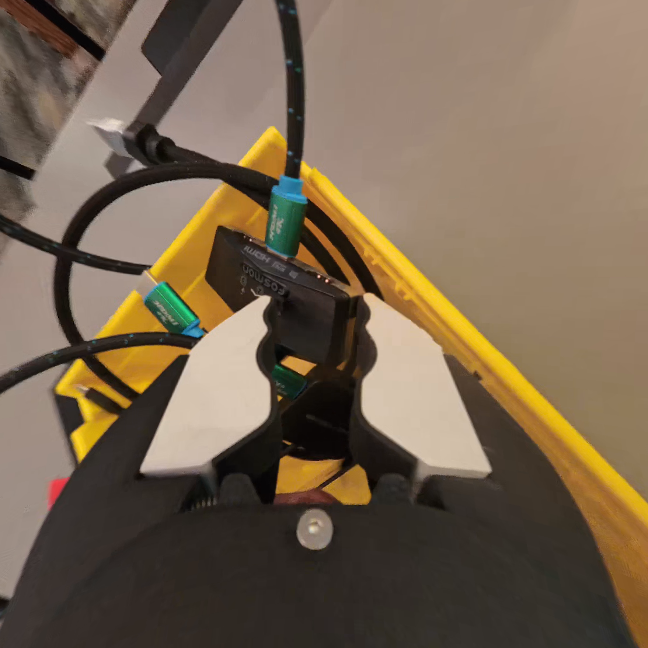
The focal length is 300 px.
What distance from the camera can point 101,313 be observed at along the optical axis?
0.353 m

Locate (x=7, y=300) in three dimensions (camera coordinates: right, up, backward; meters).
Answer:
(-0.505, 0.037, -0.461)

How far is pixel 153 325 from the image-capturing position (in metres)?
0.199

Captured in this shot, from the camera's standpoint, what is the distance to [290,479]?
225mm

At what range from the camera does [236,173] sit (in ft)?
0.427

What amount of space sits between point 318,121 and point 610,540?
306 millimetres

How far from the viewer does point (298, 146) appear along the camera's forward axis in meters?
0.114

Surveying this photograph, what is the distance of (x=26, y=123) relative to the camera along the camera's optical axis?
6.516ft

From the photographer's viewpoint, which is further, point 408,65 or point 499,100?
point 408,65

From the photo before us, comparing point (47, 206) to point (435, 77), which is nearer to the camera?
point (435, 77)

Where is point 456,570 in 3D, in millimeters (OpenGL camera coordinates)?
(20, -37, -45)

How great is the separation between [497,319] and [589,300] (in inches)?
1.79

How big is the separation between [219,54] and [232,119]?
81 millimetres

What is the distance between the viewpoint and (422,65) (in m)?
0.219

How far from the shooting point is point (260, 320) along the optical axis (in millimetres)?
106

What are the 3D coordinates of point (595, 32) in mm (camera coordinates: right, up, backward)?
(160, 172, -178)

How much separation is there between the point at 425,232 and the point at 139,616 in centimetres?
22.0

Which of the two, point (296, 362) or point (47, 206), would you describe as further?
point (47, 206)

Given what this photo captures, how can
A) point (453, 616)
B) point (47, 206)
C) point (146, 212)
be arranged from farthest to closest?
point (47, 206), point (146, 212), point (453, 616)

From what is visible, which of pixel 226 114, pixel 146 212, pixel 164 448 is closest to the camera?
pixel 164 448

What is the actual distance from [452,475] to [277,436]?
4.1 cm

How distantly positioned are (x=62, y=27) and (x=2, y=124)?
1615 millimetres

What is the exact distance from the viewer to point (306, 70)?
10.24 inches
